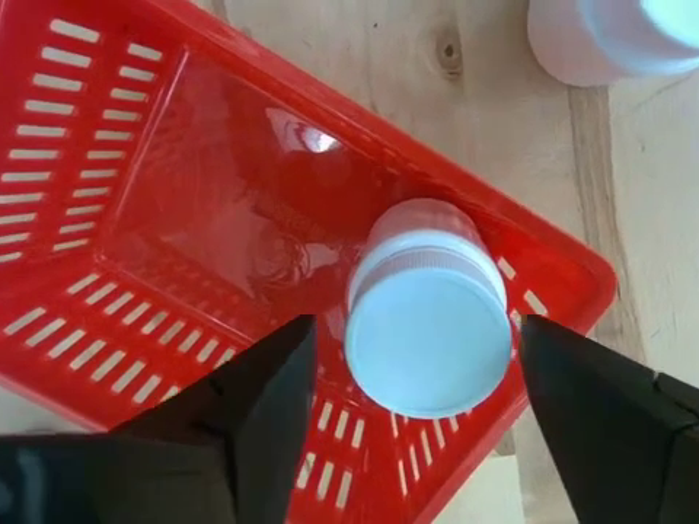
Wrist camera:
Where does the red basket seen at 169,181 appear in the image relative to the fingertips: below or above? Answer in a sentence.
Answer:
The red basket seen at 169,181 appears above the fingertips in the image.
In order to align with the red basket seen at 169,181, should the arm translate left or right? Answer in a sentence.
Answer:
Compared with the jaws, the red basket seen at 169,181 is off to the left.
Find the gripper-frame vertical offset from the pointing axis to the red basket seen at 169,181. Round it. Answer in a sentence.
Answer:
In the gripper's own frame, the vertical correction needed to align with the red basket seen at 169,181 is 2 centimetres up.
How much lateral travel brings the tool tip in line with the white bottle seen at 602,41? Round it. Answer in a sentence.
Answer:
The lateral move that lines the hand up with the white bottle seen at 602,41 is 4 centimetres to the right.
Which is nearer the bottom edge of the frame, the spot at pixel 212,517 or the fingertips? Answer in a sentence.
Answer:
The spot at pixel 212,517 is nearer the bottom of the frame than the fingertips.
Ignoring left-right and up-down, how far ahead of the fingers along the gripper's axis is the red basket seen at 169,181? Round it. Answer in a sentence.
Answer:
Depth-wise, along the approach, the red basket seen at 169,181 lies in front of the fingers by 7 centimetres.
